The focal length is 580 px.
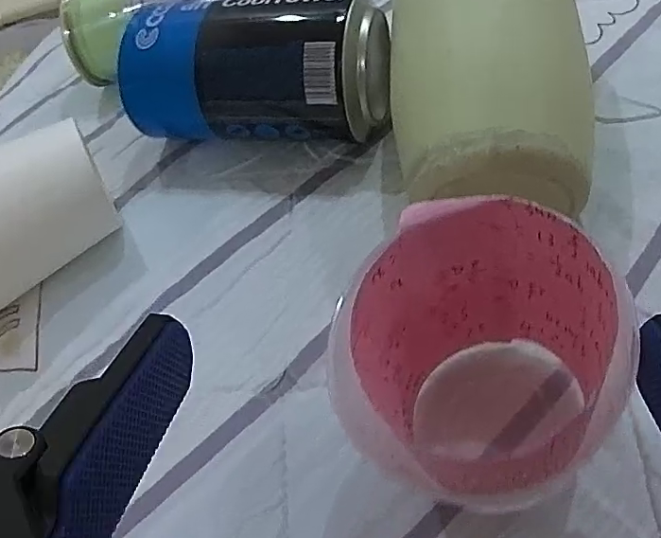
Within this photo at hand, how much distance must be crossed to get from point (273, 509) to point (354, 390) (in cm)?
7.3

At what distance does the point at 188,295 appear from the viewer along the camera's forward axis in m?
0.222

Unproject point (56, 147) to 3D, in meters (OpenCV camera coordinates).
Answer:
(-0.111, -0.043, 0.211)

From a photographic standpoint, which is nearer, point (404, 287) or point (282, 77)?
point (404, 287)

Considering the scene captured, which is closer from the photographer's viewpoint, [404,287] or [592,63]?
[404,287]

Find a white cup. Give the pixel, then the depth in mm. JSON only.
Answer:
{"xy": [7, 222], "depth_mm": 203}

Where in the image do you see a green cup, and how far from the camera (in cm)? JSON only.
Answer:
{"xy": [489, 65], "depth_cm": 16.4}

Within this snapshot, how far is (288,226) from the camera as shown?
229 millimetres

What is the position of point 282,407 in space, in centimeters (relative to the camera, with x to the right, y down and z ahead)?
(-1.6, 4.6, 18.8)

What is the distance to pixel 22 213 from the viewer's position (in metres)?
0.206

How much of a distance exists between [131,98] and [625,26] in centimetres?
23.6

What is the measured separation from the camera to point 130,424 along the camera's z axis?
96 mm

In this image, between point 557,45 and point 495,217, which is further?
point 557,45

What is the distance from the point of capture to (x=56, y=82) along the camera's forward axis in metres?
0.338

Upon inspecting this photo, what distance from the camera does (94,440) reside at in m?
0.084

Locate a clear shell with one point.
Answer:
(484,364)

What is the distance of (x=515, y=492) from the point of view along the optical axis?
0.356ft

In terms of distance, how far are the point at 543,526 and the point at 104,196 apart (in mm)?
195

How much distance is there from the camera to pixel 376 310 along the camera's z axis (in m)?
0.137

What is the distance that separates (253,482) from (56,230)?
0.123 metres
